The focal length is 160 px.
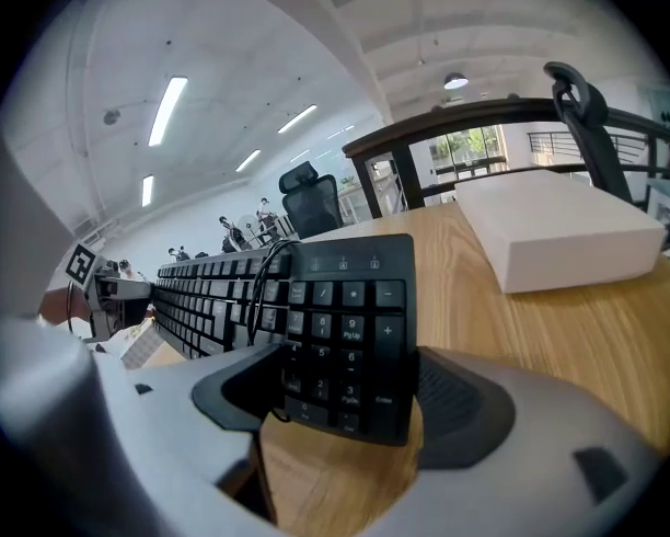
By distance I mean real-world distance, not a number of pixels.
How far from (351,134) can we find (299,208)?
435.2 cm

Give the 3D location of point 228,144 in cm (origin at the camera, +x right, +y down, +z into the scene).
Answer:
(-313.9, -355.4, 364.1)

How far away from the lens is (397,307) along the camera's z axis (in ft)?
0.298

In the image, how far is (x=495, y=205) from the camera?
0.148 meters

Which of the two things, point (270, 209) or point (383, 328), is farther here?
point (270, 209)

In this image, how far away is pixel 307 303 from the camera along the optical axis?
4.04 inches

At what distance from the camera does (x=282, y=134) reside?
164.02 inches

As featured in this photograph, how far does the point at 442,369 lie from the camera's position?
65mm

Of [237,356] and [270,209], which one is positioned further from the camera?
[270,209]

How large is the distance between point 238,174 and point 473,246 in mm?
6830

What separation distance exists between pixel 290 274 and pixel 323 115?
224.66 inches

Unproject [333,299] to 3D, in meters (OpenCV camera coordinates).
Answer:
(-0.001, 0.019, 0.100)

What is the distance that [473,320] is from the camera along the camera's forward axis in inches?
4.63

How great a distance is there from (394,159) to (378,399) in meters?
0.595

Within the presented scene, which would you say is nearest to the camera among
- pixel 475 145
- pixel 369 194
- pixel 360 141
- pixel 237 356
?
pixel 237 356

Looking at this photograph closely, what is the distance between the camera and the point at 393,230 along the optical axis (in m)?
0.364

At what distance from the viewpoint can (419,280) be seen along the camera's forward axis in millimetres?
195

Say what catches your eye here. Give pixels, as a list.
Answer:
- thin black cable (258, 285)
